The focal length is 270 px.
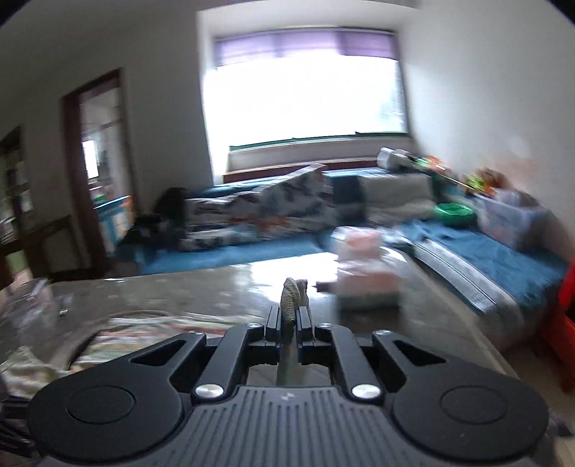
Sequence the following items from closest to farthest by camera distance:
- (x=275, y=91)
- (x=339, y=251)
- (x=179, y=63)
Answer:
(x=339, y=251) → (x=179, y=63) → (x=275, y=91)

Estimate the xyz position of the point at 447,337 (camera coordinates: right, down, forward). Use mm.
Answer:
(234, 128, 326)

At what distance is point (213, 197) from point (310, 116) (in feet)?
4.694

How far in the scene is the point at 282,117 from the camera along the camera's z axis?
2.617 m

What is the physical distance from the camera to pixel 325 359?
9.4 centimetres

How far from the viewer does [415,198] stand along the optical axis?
1.892 metres

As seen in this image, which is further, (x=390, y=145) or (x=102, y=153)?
(x=102, y=153)

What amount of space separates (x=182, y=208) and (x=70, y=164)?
1.509 m

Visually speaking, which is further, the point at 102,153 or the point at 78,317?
the point at 102,153

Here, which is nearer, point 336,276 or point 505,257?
point 336,276

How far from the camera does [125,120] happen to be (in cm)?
185.5

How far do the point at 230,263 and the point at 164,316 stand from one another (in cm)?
105.3

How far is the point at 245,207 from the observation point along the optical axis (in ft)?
6.378

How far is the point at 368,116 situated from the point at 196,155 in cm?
188.5

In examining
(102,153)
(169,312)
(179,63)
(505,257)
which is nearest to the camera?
(169,312)

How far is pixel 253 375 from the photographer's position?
320 millimetres

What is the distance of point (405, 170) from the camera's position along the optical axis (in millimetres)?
2025

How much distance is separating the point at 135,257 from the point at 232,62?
228.0cm

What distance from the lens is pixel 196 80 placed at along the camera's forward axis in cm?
177.5

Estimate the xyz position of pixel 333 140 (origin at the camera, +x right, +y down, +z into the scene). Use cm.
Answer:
(47.6, -114.1, 258.6)

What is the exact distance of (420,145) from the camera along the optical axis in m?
2.481

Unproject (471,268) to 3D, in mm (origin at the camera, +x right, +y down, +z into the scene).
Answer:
(876, 87, 1052)

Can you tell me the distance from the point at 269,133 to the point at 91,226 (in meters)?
2.171
